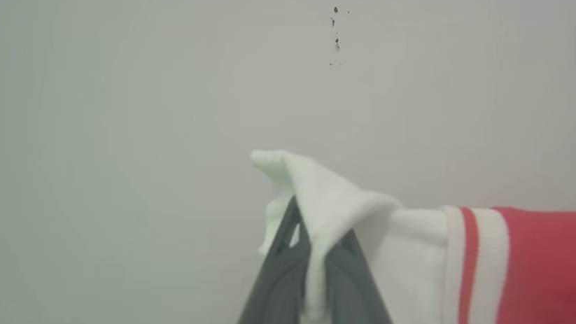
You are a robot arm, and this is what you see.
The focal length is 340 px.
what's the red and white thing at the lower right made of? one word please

fabric

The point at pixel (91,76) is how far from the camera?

10.8 inches.

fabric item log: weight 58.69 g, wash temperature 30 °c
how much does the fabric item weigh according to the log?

58.69 g

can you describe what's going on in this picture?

a dark gripper at the bottom of the view is up against a piece of white fabric that has red parts on the right. behind it is a plain, pale grey surface with a few small dark specks near the top. the close-up parts look a bit blurry.

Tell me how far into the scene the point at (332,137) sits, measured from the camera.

12.2 inches.

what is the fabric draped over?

the dark gripper fingers

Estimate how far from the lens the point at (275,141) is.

12.2 inches.

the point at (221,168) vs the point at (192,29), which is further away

The point at (221,168).

